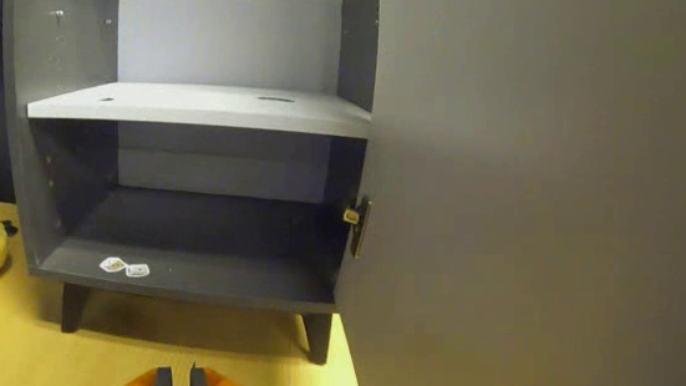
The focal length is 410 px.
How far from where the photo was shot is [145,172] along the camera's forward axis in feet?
1.748

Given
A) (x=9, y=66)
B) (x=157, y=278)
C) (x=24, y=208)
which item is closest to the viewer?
(x=9, y=66)

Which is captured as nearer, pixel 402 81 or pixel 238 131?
pixel 402 81

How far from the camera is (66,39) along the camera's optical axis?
0.310 metres

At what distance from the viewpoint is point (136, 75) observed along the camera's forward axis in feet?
1.547

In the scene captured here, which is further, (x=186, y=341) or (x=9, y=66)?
(x=186, y=341)

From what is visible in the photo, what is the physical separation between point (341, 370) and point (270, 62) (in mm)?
455

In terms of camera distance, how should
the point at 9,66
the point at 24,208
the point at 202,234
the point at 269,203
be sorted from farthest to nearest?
1. the point at 269,203
2. the point at 202,234
3. the point at 24,208
4. the point at 9,66

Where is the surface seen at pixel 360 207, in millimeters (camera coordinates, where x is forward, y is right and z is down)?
(338, 15, 13)

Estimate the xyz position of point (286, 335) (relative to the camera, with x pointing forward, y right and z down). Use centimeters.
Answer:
(48.2, -6.0, 20.6)

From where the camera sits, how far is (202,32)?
478 mm

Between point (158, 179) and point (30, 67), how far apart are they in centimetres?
30.7

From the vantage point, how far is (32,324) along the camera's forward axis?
1.168 ft

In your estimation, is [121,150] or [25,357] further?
[121,150]

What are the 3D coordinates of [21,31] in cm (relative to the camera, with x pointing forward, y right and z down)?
(23.1, -25.5, -16.5)

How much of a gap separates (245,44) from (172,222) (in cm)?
28.9

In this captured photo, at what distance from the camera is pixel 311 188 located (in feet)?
1.951

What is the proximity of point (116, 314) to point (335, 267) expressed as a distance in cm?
28.7

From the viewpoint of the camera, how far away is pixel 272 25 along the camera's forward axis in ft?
1.631

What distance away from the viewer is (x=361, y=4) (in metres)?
0.421

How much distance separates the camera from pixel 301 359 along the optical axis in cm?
44.9

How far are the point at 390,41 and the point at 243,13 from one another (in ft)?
0.965

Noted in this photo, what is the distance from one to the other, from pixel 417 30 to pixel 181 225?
0.377 m
